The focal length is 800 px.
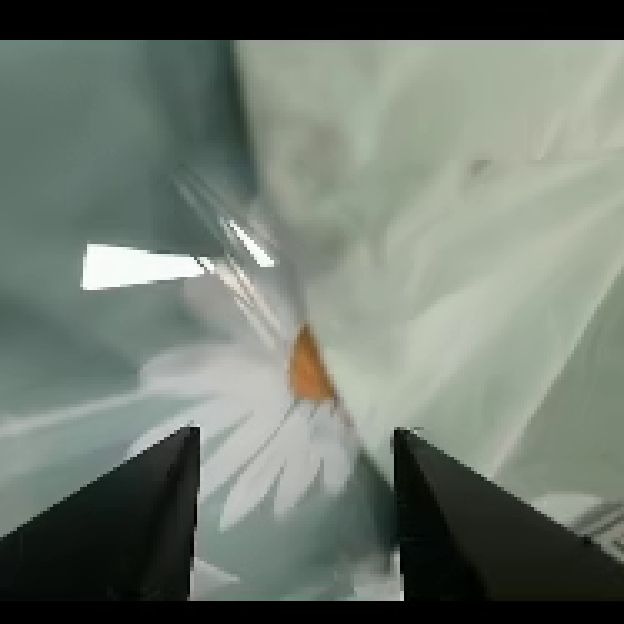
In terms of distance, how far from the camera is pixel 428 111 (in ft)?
0.581

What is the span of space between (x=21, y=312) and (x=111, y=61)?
47mm

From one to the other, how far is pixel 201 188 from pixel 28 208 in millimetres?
33

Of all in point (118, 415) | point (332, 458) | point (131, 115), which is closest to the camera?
point (131, 115)

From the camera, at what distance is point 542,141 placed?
0.210 metres

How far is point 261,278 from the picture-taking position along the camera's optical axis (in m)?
0.175

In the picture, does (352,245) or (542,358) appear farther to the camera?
(542,358)

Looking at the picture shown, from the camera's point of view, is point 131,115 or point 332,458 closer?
point 131,115

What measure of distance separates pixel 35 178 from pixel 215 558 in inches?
5.39

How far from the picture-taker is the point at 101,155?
134 mm

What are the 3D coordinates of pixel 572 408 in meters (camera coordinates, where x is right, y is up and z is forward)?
(0.107, -0.040, 0.330)

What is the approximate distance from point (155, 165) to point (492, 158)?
0.094m

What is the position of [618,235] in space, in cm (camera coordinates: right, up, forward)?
(10.2, 2.6, 26.8)

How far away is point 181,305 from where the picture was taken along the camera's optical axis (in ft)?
0.541

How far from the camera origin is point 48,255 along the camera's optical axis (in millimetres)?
138

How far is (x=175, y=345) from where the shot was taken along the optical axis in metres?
0.170

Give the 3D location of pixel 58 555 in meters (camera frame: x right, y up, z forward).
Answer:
(-0.023, -0.023, 0.073)

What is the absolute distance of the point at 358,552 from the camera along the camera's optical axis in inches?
11.13

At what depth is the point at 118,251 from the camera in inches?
5.80

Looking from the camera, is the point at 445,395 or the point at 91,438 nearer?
the point at 91,438

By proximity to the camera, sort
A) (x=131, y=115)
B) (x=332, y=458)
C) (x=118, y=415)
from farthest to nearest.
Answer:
(x=332, y=458) > (x=118, y=415) > (x=131, y=115)

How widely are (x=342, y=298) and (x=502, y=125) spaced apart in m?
0.057
